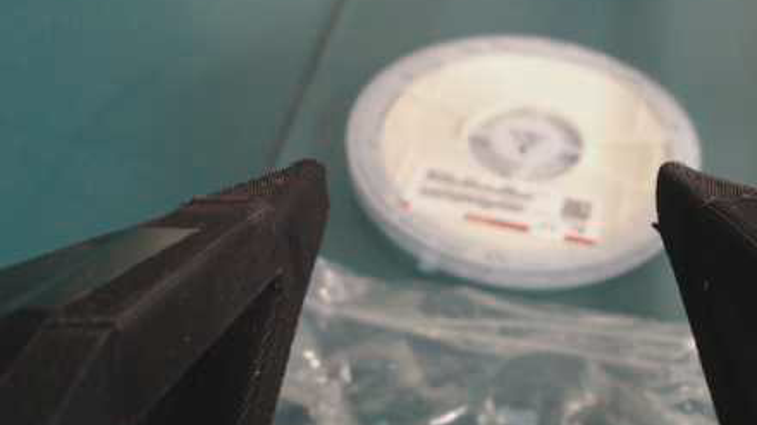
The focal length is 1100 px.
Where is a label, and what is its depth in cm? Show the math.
Pixel: (475, 198)
Opposite edges: (411, 185), (598, 225)
Size in the image = sqrt((598 - 411)^2 + (225 - 185)^2) = 191 px
Real size ≈ 8.8 cm
Depth = focal length * real size / size in the image = 1100 * 8.8 / 191 = 50.7 cm
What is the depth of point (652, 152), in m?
0.540
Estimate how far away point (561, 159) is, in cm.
53.1
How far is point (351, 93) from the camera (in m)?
0.564
